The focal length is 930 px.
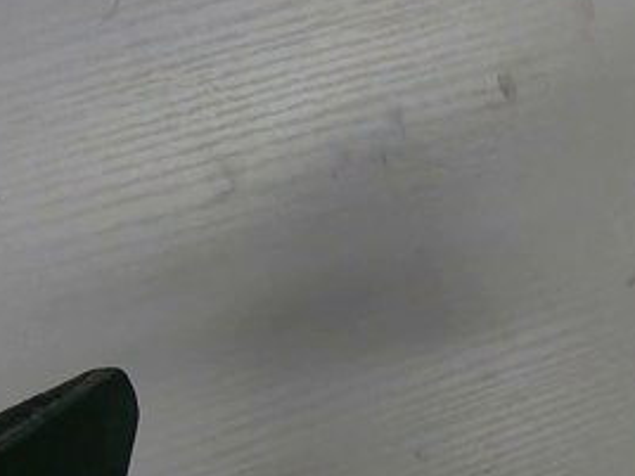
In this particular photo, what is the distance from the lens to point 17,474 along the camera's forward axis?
0.376 ft

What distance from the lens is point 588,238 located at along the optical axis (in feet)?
0.793

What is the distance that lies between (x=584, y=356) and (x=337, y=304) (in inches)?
2.69

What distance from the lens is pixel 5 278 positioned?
0.246 m

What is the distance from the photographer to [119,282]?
245mm

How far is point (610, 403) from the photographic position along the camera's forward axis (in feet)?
0.805

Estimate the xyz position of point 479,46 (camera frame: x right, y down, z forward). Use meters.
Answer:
(0.042, -0.049, 0.238)

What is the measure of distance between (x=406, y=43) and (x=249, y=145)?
4.8 cm

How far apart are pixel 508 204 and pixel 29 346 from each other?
0.129m

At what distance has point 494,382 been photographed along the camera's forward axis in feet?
0.806

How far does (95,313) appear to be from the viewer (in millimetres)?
246

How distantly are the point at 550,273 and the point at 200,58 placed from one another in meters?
0.106

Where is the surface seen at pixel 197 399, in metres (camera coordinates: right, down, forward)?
(-0.031, 0.043, 0.248)

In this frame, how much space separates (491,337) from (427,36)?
8.0 centimetres

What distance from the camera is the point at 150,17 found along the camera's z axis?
24.0 centimetres

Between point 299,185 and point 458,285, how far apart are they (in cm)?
4.9

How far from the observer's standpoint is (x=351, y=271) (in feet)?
0.800

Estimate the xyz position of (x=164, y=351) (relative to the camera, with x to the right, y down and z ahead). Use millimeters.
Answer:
(-39, 30, 247)
